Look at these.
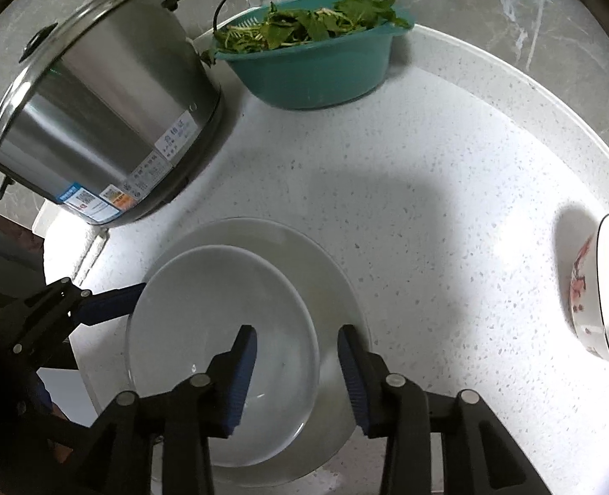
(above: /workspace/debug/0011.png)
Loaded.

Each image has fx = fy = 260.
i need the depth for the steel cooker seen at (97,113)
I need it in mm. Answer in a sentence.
Seen from the camera, the steel cooker seen at (97,113) lies at a depth of 125mm.
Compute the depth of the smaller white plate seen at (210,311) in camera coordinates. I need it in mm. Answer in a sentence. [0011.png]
The smaller white plate seen at (210,311) lies at roughly 157mm from the camera.
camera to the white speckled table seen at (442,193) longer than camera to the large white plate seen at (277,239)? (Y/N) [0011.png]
Y
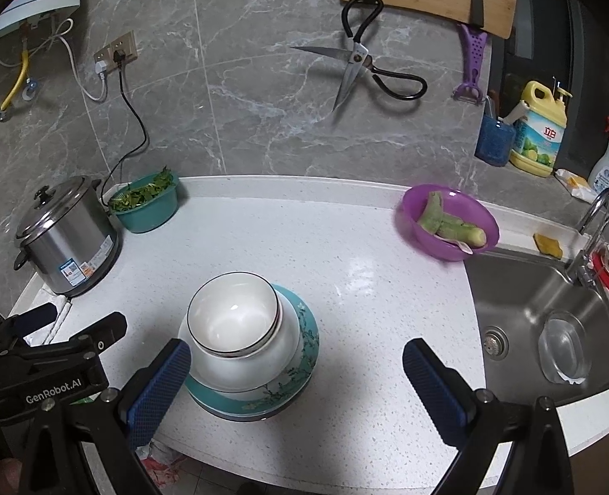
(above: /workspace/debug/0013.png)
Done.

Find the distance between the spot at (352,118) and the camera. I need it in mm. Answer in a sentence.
Along the camera's viewing axis, the spot at (352,118) is 474mm out.
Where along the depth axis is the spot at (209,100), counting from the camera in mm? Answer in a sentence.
The picture puts the spot at (209,100) at a depth of 487mm.
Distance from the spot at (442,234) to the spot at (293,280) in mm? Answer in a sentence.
distance from the spot at (293,280) to the spot at (442,234) is roughly 312mm
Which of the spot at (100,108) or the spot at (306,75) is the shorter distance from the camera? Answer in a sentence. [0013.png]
Comparing the spot at (100,108) with the spot at (306,75), the nearer to the camera is the spot at (306,75).
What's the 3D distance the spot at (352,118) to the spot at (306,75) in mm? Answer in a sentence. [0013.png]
The direct distance between the spot at (352,118) and the spot at (306,75) works out to 128mm.
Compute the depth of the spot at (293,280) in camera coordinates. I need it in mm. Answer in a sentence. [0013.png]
The distance between the lens and the spot at (293,280) is 443mm.
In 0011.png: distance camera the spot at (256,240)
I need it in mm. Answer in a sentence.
The spot at (256,240) has a depth from the camera of 143mm.
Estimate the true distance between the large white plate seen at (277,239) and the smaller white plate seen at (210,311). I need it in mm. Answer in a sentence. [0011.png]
The large white plate seen at (277,239) and the smaller white plate seen at (210,311) sit about 67mm from each other.
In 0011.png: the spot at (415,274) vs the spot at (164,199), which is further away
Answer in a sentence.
Of the spot at (415,274) and the spot at (164,199), the one sitting further away is the spot at (164,199).
